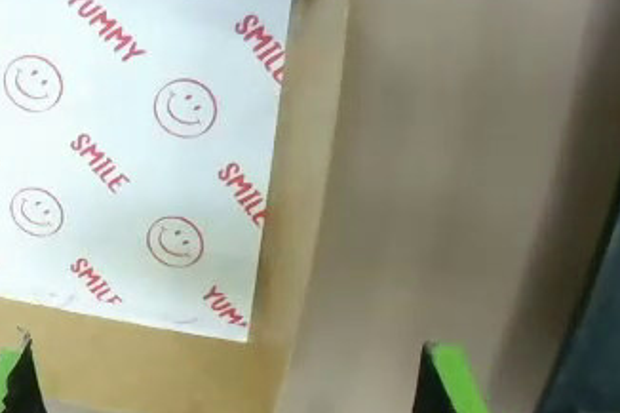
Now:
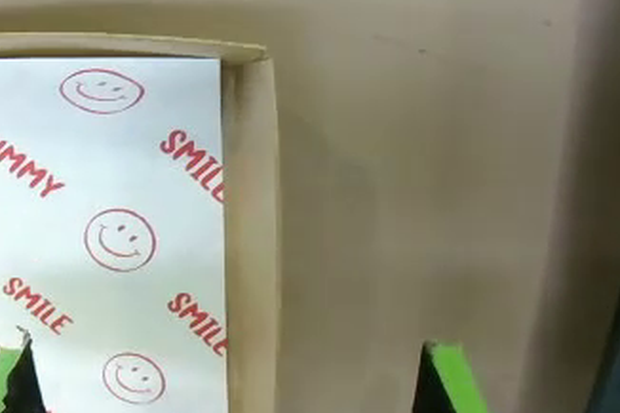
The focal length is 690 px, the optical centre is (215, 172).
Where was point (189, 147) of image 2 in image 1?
[259, 31]
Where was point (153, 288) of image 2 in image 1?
[207, 156]
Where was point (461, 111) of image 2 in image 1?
[489, 31]
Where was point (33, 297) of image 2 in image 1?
[97, 155]
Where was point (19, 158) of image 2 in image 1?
[110, 23]
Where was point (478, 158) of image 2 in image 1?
[499, 75]
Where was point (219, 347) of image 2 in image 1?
[258, 217]
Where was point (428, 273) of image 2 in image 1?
[447, 171]
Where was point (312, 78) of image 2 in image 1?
out of view
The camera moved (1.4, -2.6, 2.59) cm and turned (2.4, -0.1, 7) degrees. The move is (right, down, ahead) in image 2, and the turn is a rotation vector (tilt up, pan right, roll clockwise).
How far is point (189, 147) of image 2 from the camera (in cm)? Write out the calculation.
Same point in image 1: (259, 31)
Lens distortion: small
With the camera's turn undone = (259, 31) rotated by (-2.4, 0.1, -7) degrees = (244, 56)
Disparity in y = 56 - 147 = -91 px
Pixels from centre = 56 - 172 = -116 px
Depth = (focal length * move down - pixels from centre * move ahead) / disparity = (690 * (-2.6) - (-116) * 2.59) / (-91) = (-1794 - (-300.44)) / (-91) = -1493.56 / (-91) = 16.4 cm
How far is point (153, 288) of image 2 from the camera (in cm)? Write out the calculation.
Same point in image 1: (207, 156)
Lens distortion: small
With the camera's turn undone = (207, 156) rotated by (-2.4, 0.1, -7) degrees = (208, 186)
Disparity in y = 186 - 288 = -102 px
Pixels from centre = 186 - 172 = 14 px
Depth = (focal length * move down - pixels from centre * move ahead) / disparity = (690 * (-2.6) - 14 * 2.59) / (-102) = (-1794 - 36.26) / (-102) = -1830.26 / (-102) = 17.9 cm
